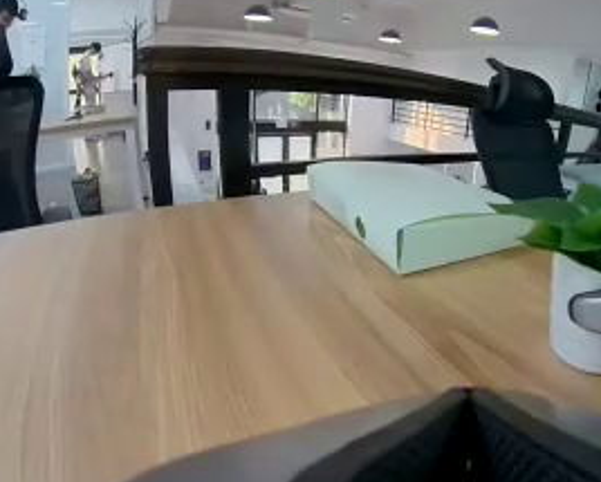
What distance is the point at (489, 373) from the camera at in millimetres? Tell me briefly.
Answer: Looking through the camera, the point at (489, 373) is about 222 millimeters away.
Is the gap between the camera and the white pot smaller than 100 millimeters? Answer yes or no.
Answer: no
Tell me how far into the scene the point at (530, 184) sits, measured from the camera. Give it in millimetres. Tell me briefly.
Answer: The range from the camera to the point at (530, 184) is 736 millimeters.
